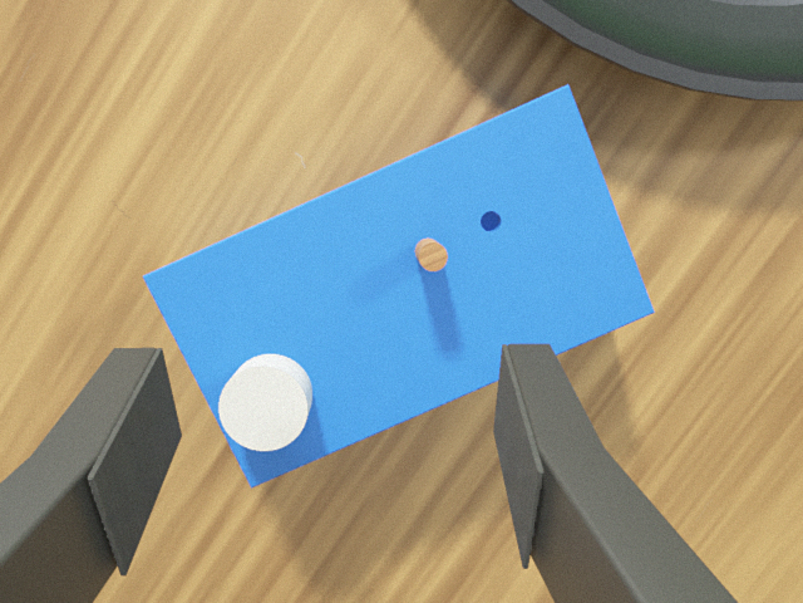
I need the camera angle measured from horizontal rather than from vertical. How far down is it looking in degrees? Approximately 81 deg.
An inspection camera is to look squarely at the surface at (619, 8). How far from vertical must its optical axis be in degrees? Approximately 20 deg.
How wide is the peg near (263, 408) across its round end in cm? Approximately 2 cm.
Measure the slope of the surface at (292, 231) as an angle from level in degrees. Approximately 0 deg.
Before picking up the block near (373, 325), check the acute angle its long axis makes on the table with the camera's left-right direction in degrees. Approximately 24 deg.
